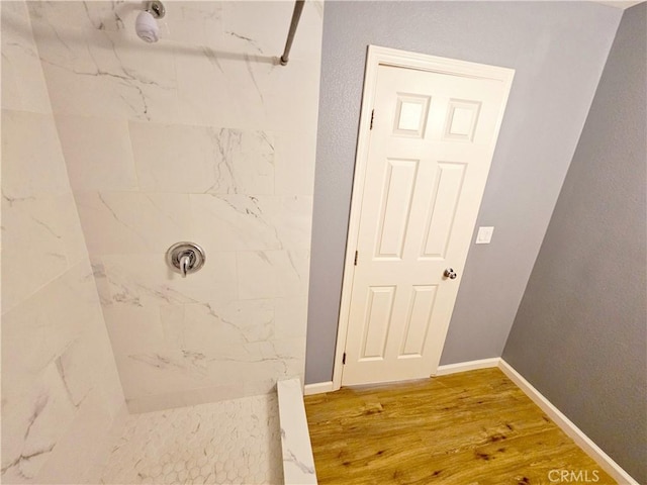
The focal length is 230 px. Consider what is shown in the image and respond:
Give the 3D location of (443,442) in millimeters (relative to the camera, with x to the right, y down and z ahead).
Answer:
(690, 1150, 1349)

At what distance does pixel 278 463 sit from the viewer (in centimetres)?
105

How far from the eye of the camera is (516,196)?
148 centimetres

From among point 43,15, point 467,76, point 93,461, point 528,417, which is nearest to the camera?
point 43,15

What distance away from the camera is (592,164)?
1364mm

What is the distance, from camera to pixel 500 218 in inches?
59.3

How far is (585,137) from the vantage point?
55.2 inches

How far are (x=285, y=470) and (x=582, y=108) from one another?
2440mm

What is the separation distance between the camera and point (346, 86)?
1.09 meters

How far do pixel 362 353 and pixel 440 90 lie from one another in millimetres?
1614

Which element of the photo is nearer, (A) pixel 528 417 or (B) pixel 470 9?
(B) pixel 470 9

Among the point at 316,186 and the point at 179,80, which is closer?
the point at 179,80

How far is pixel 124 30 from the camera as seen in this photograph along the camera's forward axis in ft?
2.59

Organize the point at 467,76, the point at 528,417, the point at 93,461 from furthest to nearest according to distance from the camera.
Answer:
the point at 528,417 > the point at 467,76 > the point at 93,461

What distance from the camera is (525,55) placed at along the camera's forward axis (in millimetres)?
1229

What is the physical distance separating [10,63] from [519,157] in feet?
7.24

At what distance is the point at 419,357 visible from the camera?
1.70m

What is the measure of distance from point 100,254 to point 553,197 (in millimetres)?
2517

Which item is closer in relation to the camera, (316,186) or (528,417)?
(316,186)

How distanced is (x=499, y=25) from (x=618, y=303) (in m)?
1.56

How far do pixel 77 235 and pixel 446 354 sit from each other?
225 centimetres

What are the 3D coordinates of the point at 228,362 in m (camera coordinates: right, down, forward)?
(-0.51, 0.64, 1.25)

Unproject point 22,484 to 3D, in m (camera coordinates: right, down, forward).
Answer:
(-0.90, 0.73, 0.70)
